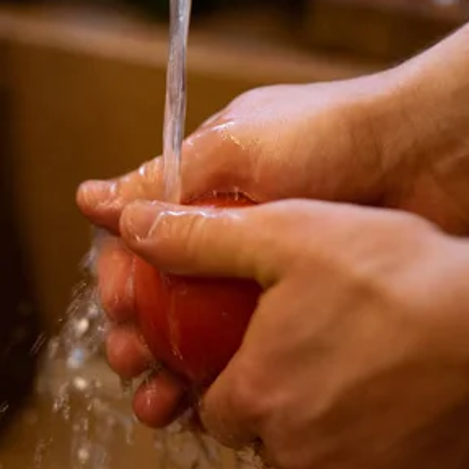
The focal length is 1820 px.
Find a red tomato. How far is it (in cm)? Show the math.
Location: (194, 315)
Opposite edges: (183, 376), (215, 196)
Size in pixels = √((215 − 183)² + (376 − 196)²) = 183 px
Real size ≈ 6.3 cm
Depth = focal length × real size ÷ size in pixels = 1820 × 6.3 ÷ 183 = 62.7 cm
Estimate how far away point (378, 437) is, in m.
0.588
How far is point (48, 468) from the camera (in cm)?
79.8
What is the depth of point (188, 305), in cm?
62.1
